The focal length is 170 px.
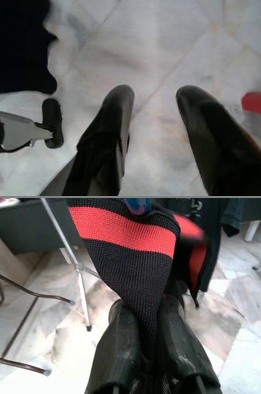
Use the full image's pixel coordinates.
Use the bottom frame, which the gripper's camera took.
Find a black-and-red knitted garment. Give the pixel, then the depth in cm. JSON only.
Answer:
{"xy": [134, 251], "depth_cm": 7.3}

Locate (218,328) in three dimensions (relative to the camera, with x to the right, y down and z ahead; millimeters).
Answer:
(449, 175, 855)

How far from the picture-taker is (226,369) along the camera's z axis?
0.726 metres

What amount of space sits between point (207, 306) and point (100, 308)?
2.117ft

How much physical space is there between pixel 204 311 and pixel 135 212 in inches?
38.07

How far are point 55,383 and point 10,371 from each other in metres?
0.273

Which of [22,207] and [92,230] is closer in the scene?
[92,230]

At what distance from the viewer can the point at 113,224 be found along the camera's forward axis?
70mm

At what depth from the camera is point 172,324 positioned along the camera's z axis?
6.2 centimetres

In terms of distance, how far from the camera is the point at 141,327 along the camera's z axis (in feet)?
0.221

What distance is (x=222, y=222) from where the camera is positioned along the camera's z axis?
21.21 inches

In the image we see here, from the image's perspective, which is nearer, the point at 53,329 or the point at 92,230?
the point at 92,230

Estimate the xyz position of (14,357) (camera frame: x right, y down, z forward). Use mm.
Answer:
(-653, 346, 905)

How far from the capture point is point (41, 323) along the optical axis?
3.438ft

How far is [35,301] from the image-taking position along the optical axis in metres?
1.006

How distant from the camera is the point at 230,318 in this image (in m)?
0.883

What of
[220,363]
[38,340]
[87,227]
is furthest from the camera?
[38,340]
